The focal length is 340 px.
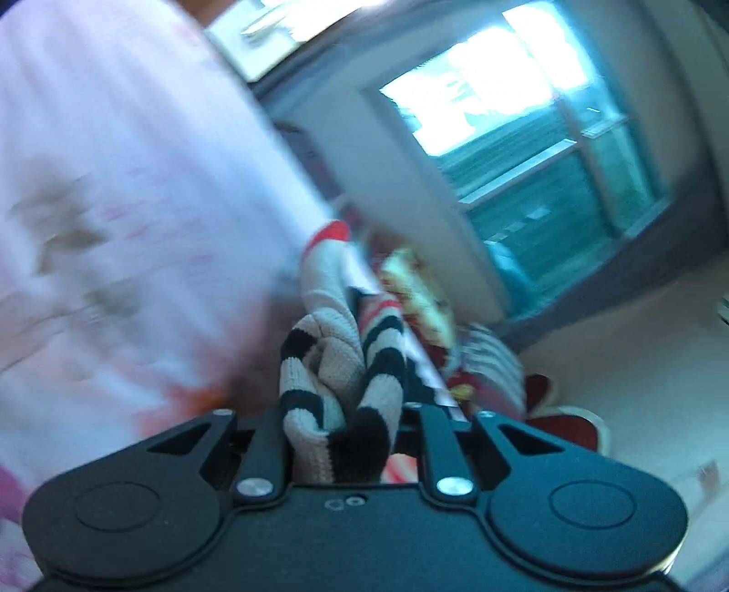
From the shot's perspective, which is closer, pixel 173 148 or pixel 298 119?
pixel 173 148

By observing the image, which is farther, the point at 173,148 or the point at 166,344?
the point at 173,148

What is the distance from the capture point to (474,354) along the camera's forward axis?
155.2 centimetres

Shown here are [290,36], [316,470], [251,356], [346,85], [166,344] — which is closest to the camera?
[316,470]

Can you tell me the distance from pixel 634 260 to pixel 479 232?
1.01m

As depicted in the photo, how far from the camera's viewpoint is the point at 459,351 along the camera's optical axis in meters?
1.59

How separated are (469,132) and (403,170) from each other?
18.83 inches

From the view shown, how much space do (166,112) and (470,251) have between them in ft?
5.86

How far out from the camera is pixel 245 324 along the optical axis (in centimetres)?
18.7

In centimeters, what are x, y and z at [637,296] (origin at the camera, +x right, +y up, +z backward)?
(177.9, 8.3, -158.8)

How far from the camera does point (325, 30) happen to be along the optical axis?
1187 millimetres

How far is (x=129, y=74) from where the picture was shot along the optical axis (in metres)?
0.17

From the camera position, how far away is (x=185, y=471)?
6.3 cm

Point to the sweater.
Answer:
(332, 364)

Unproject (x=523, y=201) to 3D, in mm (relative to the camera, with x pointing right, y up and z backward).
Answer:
(948, 621, -1686)

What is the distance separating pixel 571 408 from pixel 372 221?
150.0cm

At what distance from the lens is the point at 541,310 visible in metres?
1.78

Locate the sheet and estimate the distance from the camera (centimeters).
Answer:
(114, 181), 13.4 centimeters

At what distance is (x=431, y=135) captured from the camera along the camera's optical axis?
1683 millimetres
